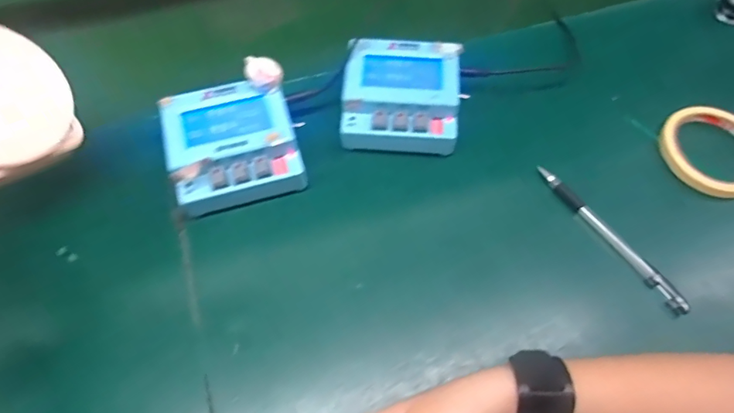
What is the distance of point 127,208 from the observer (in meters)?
0.47

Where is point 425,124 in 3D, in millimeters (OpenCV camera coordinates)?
(51, -71, 418)

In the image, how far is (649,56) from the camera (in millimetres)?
646

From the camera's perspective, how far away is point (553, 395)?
0.28 meters

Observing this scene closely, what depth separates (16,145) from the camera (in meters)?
0.35

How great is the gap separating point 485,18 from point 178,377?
0.54m

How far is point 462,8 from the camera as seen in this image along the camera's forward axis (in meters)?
0.61

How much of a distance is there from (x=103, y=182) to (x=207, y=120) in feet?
0.45

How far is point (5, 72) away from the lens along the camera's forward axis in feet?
1.17

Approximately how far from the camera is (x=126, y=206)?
0.47 meters

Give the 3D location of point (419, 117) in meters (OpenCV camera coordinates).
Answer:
(0.046, -0.077, 0.418)

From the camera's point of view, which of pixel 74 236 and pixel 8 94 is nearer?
pixel 8 94

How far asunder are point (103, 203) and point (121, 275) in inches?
2.78

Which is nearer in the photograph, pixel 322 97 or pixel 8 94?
pixel 8 94

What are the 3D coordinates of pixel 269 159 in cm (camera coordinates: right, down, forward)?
(-8.1, -3.9, 40.3)

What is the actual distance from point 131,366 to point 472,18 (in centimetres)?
54.9

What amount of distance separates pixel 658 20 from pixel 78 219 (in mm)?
692

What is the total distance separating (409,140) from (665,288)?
0.784ft

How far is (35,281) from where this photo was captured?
1.379 ft

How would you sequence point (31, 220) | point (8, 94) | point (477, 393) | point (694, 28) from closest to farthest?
1. point (477, 393)
2. point (8, 94)
3. point (31, 220)
4. point (694, 28)

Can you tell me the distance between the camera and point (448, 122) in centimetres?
41.8

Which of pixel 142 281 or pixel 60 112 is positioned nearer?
pixel 60 112

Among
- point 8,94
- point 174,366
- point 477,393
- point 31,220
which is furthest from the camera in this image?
point 174,366
